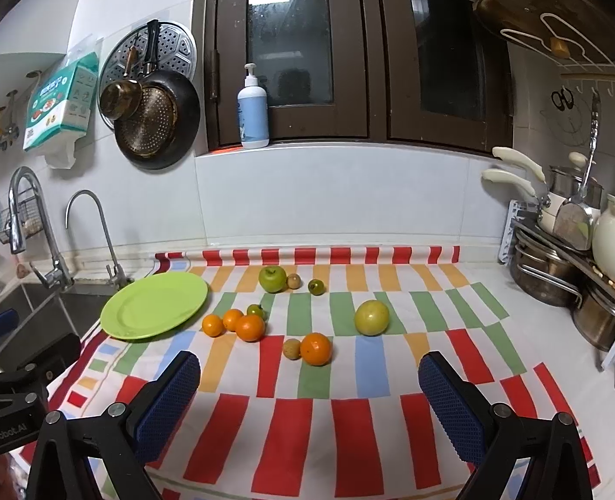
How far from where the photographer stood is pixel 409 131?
0.530 metres

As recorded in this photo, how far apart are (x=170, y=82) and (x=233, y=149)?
0.683 ft

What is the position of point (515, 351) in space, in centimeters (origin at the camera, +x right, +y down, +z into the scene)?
(30.6, 14.0, 28.1)

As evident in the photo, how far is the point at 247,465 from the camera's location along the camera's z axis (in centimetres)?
18.5

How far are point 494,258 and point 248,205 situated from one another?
604 mm

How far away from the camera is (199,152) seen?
0.526 metres

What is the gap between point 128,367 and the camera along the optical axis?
28.9 cm

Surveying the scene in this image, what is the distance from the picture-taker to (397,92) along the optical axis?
49.5 cm

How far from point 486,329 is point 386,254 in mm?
267

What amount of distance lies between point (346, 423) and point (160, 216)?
0.575 m

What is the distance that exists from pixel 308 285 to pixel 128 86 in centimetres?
54.1

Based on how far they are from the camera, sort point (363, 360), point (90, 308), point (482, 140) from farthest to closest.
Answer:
point (482, 140) > point (90, 308) > point (363, 360)

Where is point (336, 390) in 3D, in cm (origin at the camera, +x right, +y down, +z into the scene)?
(3.3, 16.0, 27.2)

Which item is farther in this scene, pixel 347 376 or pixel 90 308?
pixel 90 308

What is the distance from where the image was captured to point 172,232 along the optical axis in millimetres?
580

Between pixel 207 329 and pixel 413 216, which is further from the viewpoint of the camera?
pixel 413 216

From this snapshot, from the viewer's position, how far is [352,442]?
208 mm

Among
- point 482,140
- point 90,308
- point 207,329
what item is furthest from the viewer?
point 482,140

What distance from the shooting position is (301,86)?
0.514 metres

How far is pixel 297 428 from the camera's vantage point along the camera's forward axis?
0.227 meters

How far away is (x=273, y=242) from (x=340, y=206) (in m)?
0.164

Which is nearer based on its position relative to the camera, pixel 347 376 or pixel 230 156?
pixel 347 376

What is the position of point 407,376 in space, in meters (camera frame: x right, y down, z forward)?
(0.123, 0.152, 0.283)
